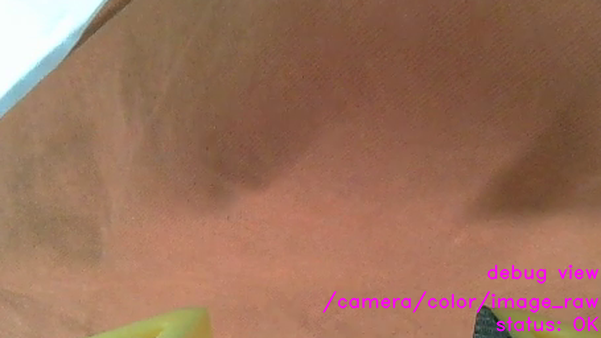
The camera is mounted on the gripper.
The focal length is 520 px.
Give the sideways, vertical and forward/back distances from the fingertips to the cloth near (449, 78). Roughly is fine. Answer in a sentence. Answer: For the jaws to reach the cloth near (449, 78), they need to travel 25 mm right, 30 mm up and 50 mm forward.
